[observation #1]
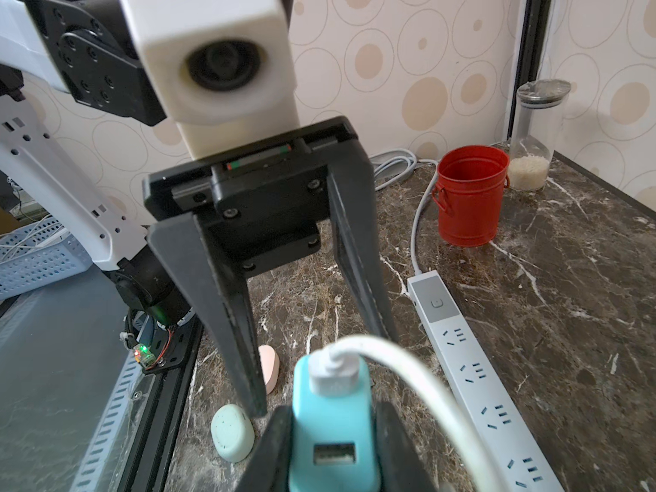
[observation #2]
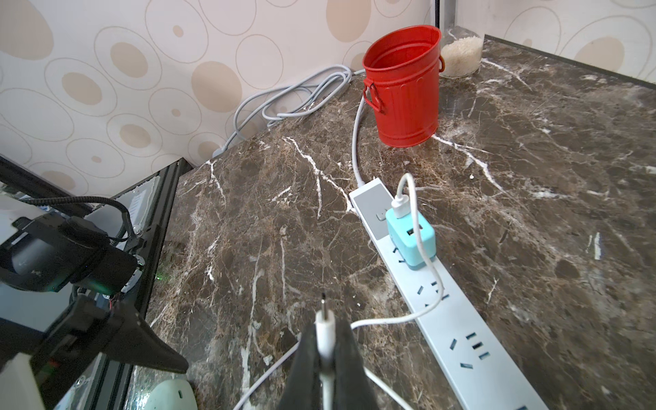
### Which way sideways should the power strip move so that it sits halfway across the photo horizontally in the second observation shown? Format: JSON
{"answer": "left"}

